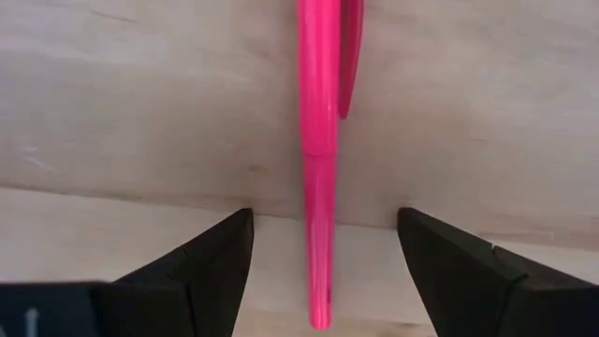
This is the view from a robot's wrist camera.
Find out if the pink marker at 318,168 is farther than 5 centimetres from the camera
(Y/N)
Y

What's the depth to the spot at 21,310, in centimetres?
Roughly 3.6 centimetres from the viewpoint.

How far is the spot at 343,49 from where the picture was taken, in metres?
Estimated at 0.088 metres.

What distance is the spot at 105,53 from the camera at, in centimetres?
The camera is 9.0 centimetres from the spot at 105,53.

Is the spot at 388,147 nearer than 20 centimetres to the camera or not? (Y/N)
Y

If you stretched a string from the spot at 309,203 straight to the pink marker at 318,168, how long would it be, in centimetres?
Around 1.4 centimetres.

